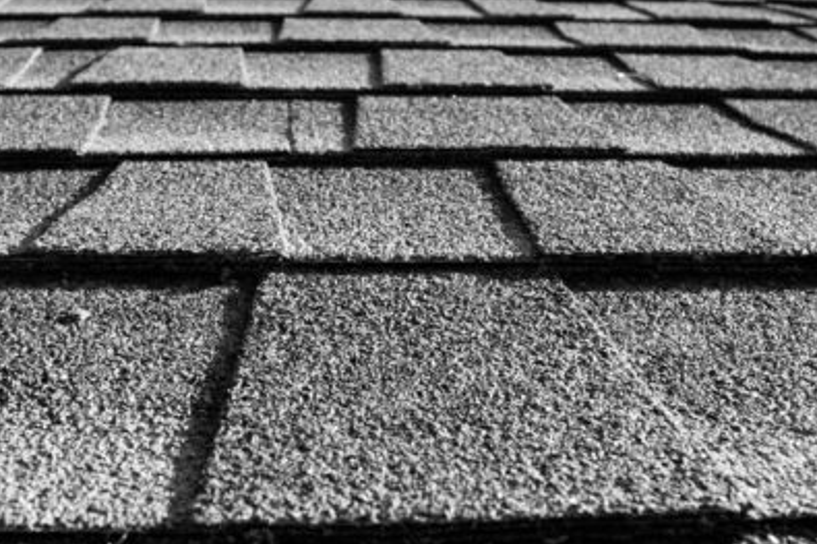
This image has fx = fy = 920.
1. what length is the rectangular shingle block at (x=441, y=410)
6.1 inches
2. How much distance separates the camera from the rectangular shingle block at (x=441, y=410)?
12.2 inches
